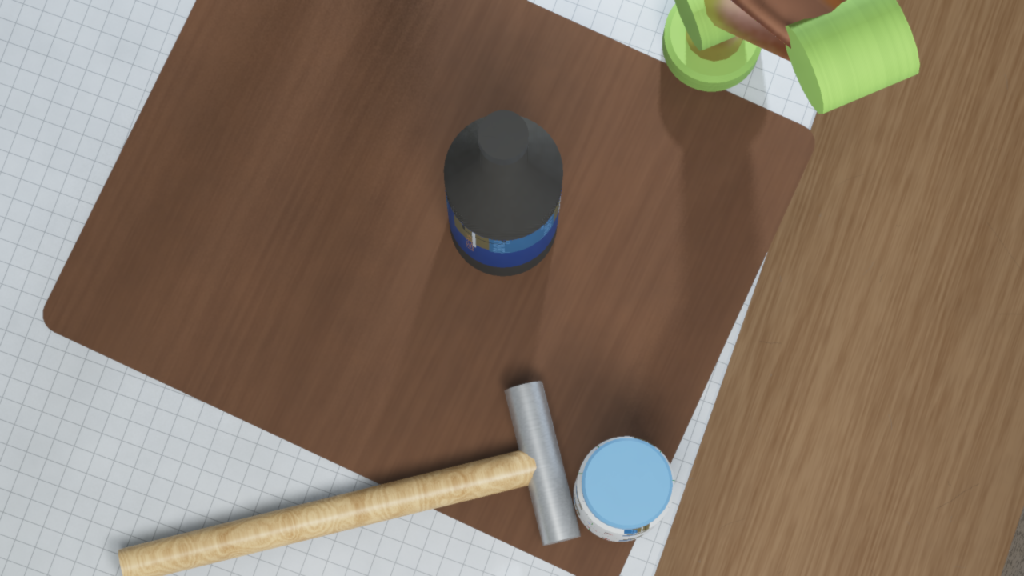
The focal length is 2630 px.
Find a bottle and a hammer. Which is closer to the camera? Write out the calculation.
Bottle: at (503, 193), depth ≈ 163.0 cm
Hammer: at (389, 501), depth ≈ 180.1 cm
Compare the depths: 163.0 < 180.1
Answer: bottle
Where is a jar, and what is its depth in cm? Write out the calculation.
Pixel: (623, 489)
Endpoints: (578, 474), (670, 505)
Span in pixels = √((670 - 578)² + (505 - 474)²) = 97 px
Physical span ≈ 6.3 cm
Depth = focal length · physical span / span in pixels = 2630 · 6.3 / 97 = 170.8 cm
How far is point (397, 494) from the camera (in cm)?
180.2
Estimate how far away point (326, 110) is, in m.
1.87
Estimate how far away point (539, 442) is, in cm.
180.7
